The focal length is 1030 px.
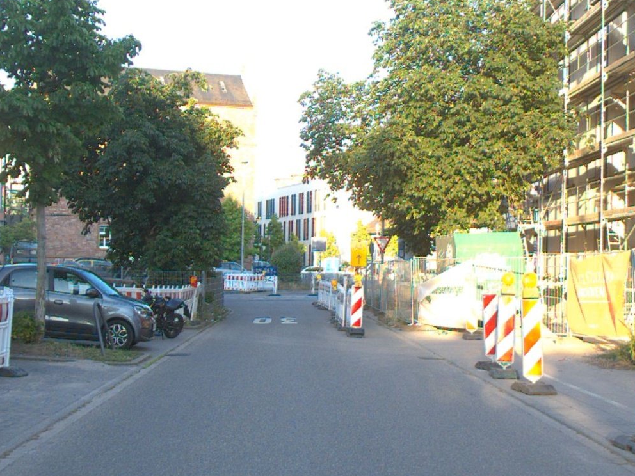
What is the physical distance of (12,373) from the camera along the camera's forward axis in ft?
47.9

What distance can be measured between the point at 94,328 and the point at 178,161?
12884mm

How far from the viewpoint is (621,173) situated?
107 feet

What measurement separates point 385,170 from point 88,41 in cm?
1424

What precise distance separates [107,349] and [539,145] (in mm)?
16421

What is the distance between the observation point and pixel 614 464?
8843 millimetres

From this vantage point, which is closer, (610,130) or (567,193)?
(610,130)

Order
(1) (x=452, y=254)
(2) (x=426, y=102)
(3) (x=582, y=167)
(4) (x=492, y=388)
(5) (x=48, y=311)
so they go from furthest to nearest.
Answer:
(3) (x=582, y=167), (2) (x=426, y=102), (1) (x=452, y=254), (5) (x=48, y=311), (4) (x=492, y=388)

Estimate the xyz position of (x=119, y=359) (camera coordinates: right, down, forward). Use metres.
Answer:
(-3.41, 2.00, 17.70)

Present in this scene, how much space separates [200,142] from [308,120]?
391 cm

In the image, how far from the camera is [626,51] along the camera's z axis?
111 ft

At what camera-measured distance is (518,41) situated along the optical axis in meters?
31.2

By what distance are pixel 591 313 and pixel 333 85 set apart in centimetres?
1385

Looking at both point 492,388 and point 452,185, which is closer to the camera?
point 492,388

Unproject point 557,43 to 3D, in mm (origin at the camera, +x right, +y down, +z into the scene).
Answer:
(7724, -5945, 33525)

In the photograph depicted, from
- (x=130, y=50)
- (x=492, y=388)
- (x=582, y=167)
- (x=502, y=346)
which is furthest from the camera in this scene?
(x=582, y=167)

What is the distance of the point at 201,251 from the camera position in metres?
32.5

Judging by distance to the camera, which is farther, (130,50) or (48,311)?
(48,311)

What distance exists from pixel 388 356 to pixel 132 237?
52.8 feet

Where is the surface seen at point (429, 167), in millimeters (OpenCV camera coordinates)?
(3383, -2017, 31194)

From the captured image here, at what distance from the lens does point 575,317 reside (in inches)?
944

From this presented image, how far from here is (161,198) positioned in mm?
33717

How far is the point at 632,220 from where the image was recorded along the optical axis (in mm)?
33694
